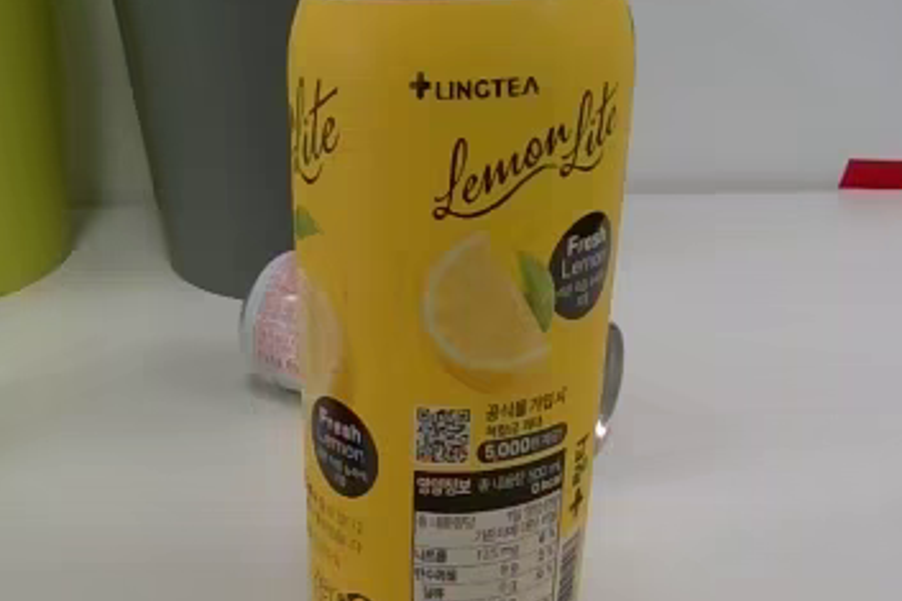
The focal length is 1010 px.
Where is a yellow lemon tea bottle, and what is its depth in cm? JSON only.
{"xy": [461, 98], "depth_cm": 15.7}
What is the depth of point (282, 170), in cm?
44.5
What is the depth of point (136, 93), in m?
0.473
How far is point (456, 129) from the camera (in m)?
0.159
